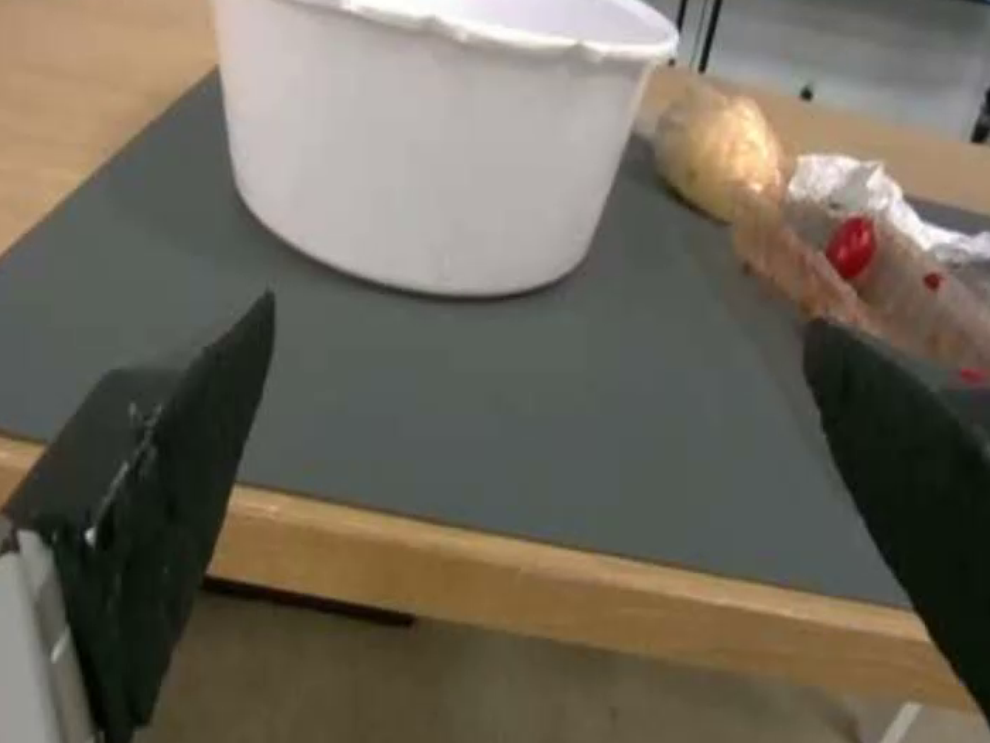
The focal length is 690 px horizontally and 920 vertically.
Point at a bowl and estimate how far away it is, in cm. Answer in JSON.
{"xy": [427, 111], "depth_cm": 26.1}
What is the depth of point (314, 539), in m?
0.212
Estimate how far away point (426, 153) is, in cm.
27.0
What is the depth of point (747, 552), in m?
0.230
